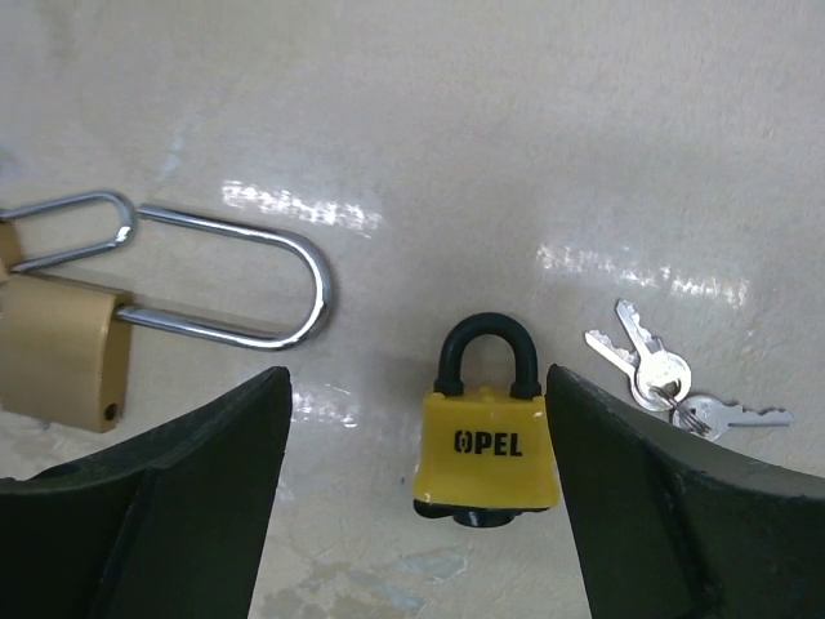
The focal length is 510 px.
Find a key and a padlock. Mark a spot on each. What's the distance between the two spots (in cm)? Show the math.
Key: at (719, 415), depth ≈ 17.8 cm
Padlock: at (485, 471), depth ≈ 16.4 cm
Difference in the image plane ≈ 8.7 cm
Depth difference = 17.8 - 16.4 = 1.4 cm
Distance = √(difference in the image plane² + depth difference²) = √(8.7² + 1.4²) = 8.8 cm
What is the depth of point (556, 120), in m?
0.173
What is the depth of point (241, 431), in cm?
10.8
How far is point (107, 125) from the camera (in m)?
0.194
